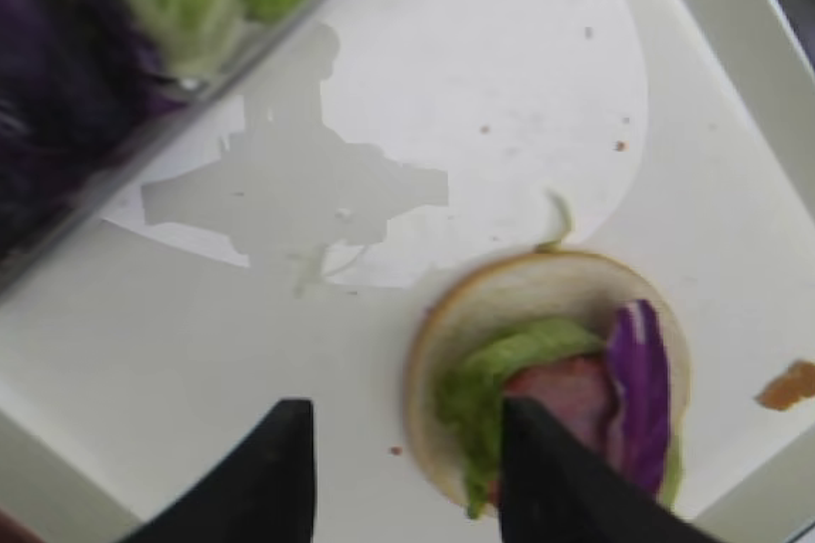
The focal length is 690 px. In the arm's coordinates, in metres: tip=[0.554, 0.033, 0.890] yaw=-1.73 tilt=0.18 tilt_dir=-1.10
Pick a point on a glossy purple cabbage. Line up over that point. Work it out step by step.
Glossy purple cabbage: pixel (637, 356)
Where the gripper would land: (359, 296)
Gap right in the image ≈ 0.075 m
Gap up in the image ≈ -0.011 m
Image right, in the arm's axes = (cos(yaw), sin(yaw)) = (cos(-1.73), sin(-1.73)) = (-0.159, -0.987)
Image up, in the arm's axes = (-sin(yaw), cos(yaw)) = (0.987, -0.159)
Move = gap right * image right + gap up * image up = 0.075 * (-0.159, -0.987) + (-0.011) * (0.987, -0.159) = (-0.023, -0.072) m
Target = tip + move = (0.554, 0.033) + (-0.023, -0.072) = (0.531, -0.039) m
Length of the move = sqrt((-0.023)^2 + (-0.072)^2) = 0.076 m
Lined up before moving (within 0.02 m)? 0.076 >= 0.02, so no
